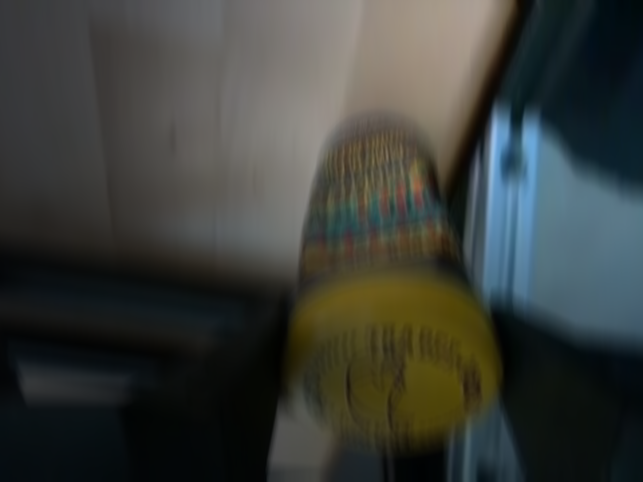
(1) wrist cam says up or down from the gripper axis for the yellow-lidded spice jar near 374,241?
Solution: up
